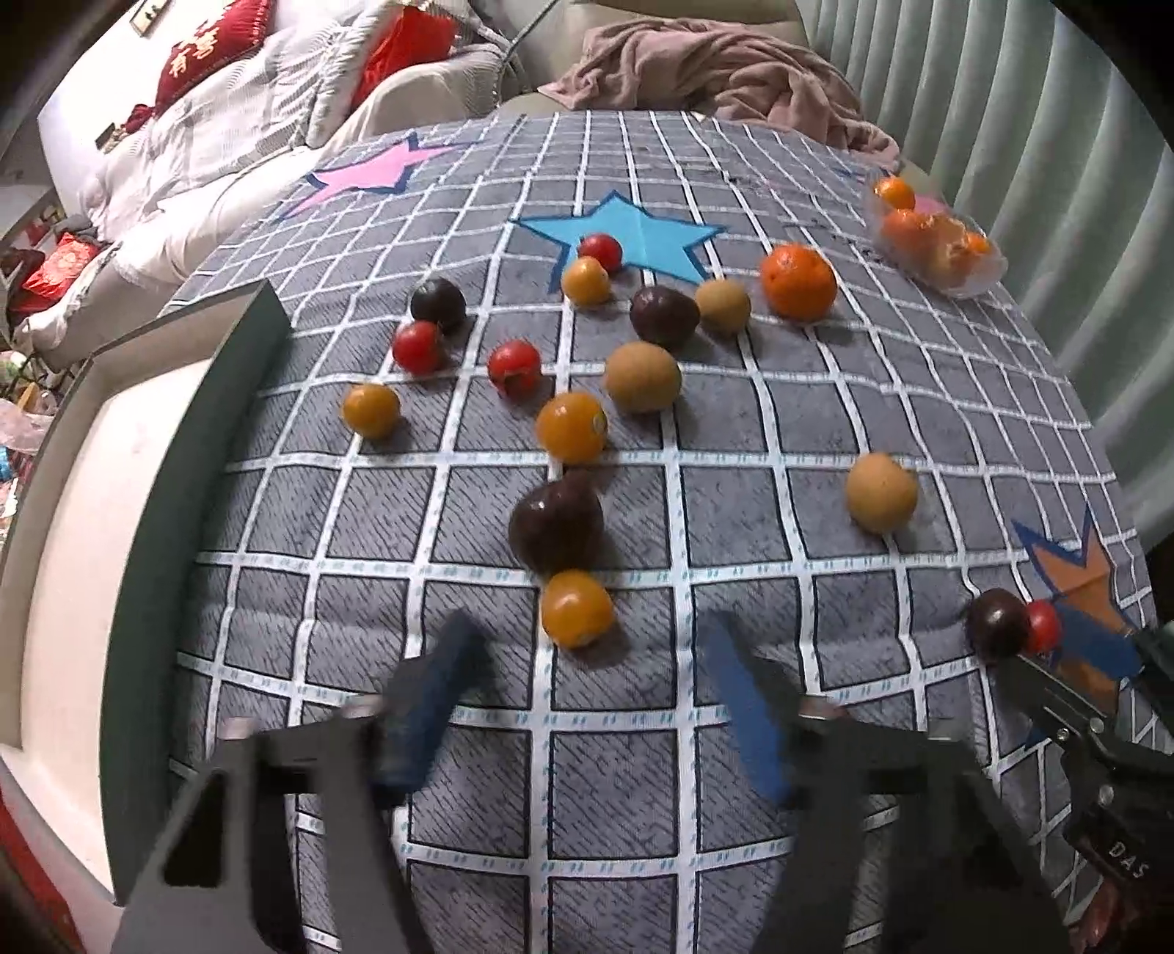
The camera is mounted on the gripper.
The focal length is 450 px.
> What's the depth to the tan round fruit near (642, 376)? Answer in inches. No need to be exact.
6 inches
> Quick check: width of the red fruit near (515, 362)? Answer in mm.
19 millimeters
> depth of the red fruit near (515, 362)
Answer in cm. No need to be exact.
16 centimeters
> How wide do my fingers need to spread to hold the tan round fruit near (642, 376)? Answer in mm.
27 millimeters
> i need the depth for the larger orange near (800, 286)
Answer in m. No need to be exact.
0.18 meters
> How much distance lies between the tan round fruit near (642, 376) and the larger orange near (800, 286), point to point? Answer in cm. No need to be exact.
10 centimeters
